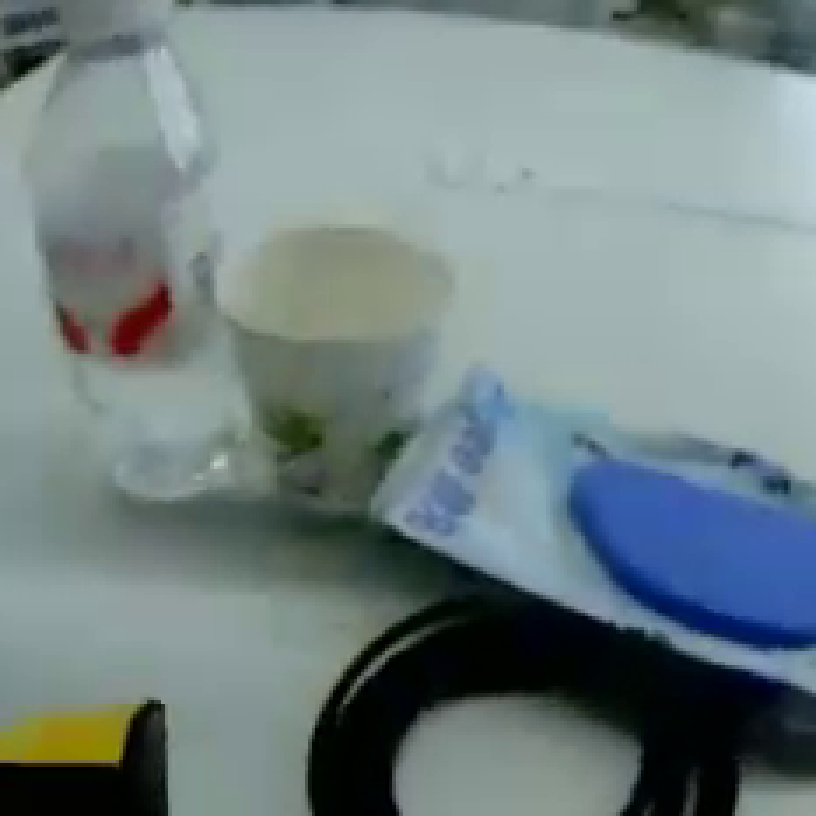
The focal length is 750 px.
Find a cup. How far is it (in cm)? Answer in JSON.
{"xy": [337, 306], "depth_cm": 21.6}
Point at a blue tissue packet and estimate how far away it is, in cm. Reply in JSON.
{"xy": [478, 488], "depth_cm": 22.7}
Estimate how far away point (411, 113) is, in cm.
58.9
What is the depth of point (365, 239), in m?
0.240
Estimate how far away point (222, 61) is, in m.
0.673
